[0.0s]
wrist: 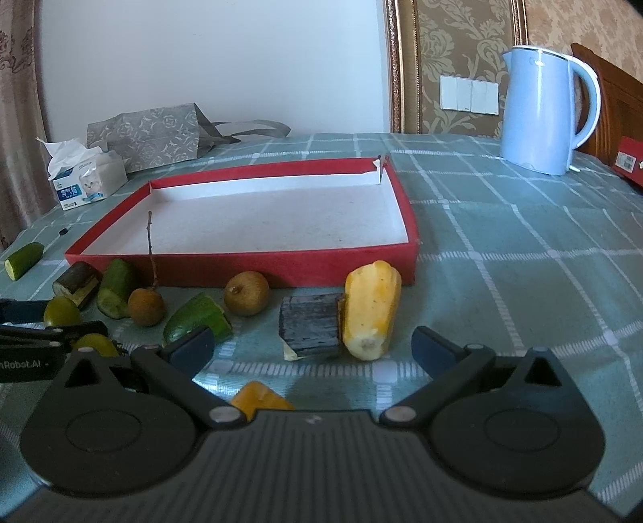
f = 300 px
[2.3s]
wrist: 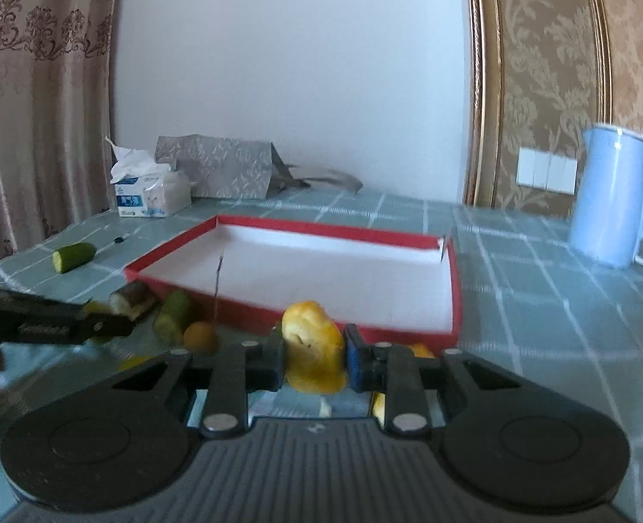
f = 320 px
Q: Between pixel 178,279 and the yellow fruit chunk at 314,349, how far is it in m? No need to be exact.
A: 0.27 m
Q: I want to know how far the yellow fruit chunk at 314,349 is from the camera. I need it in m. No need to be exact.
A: 0.12 m
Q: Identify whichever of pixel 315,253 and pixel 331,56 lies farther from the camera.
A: Pixel 331,56
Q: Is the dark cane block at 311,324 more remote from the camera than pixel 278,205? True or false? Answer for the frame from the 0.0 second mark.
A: False
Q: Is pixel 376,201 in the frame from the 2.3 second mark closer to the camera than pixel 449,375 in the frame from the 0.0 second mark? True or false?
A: False
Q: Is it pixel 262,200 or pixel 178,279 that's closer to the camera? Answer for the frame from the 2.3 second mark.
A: Pixel 178,279
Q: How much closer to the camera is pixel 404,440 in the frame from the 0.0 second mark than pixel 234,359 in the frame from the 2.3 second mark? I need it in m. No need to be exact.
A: 0.04 m
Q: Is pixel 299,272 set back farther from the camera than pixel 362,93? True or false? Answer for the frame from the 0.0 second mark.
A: False
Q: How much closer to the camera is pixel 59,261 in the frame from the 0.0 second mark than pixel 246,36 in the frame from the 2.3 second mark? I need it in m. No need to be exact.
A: 0.49 m
